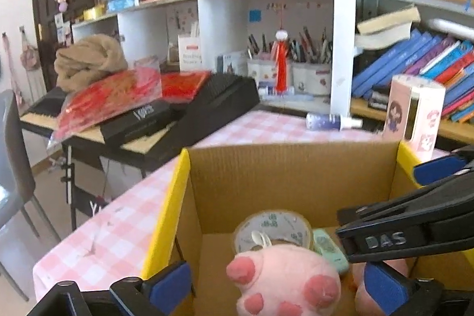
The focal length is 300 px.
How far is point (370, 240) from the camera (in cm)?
13.4
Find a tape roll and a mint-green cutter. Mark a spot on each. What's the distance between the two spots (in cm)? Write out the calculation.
Tape roll: at (274, 230), depth ≈ 33.6 cm
Mint-green cutter: at (328, 246), depth ≈ 31.0 cm
Gap in the image plane ≈ 5.9 cm
Depth gap = 33.6 − 31.0 = 2.6 cm
Distance = √(gap in the image plane² + depth gap²) = √(5.9² + 2.6²) = 6.4 cm
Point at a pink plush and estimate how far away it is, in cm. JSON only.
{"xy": [290, 283], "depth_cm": 20.2}
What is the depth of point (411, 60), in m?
0.567
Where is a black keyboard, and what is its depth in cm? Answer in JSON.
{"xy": [197, 106], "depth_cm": 61.8}
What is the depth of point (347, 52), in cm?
54.9
